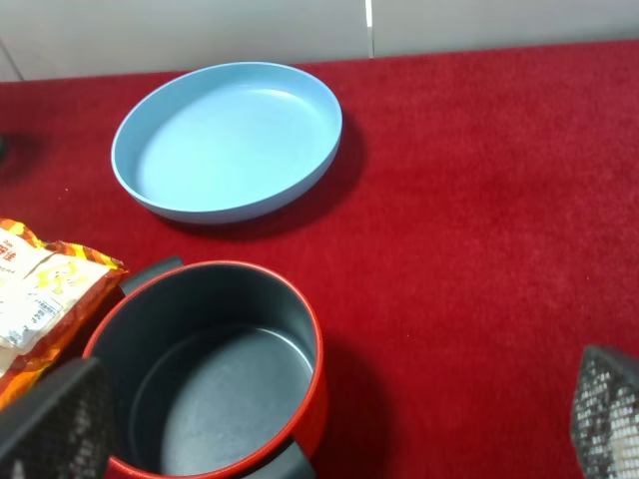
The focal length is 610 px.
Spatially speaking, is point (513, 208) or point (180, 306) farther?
point (513, 208)

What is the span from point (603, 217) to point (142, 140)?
41.8 cm

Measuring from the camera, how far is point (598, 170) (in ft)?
1.712

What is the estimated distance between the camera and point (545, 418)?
386 millimetres

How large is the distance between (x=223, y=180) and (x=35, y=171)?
0.193m

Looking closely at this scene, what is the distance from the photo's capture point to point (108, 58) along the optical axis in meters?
0.706

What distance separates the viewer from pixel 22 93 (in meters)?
0.688

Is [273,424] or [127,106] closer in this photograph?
[273,424]

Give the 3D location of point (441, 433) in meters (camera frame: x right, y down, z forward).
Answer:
(0.076, 0.123, 0.387)

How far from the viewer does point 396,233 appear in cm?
49.9

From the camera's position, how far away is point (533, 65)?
62.7cm

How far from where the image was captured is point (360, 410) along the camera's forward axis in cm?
40.2

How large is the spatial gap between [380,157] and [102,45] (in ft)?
1.185

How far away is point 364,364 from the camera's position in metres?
0.424

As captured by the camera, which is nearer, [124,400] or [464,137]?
[124,400]

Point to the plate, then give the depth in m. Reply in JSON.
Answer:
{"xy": [231, 140], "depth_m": 0.591}

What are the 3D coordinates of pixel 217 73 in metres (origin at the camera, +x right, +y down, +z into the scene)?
(-0.107, -0.171, 0.628)

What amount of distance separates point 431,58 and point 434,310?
32.3cm
